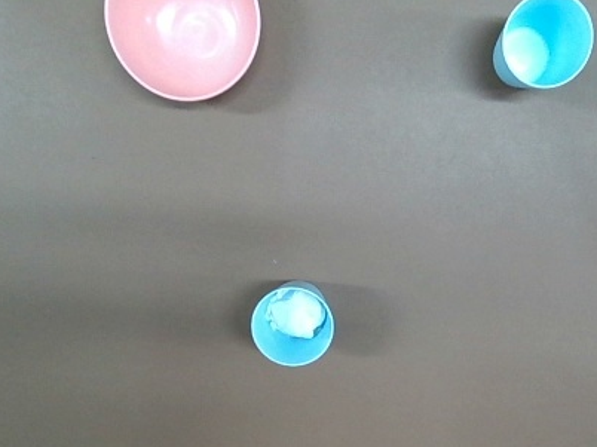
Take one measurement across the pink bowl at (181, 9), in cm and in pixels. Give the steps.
Physical span ≈ 13.2 cm
Opposite edges: (106, 25), (259, 25)
Apparent span = 259 - 106 = 153 px
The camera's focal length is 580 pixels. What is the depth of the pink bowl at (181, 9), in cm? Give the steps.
Depth = focal length * physical span / apparent span = 580 * 13.2 / 153 = 50.0 cm
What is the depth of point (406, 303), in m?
0.613
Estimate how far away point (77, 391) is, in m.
0.630
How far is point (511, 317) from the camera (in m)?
0.618
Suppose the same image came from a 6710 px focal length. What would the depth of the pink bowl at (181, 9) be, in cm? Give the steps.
Depth = focal length * physical span / apparent span = 6710 * 13.2 / 153 = 578.9 cm
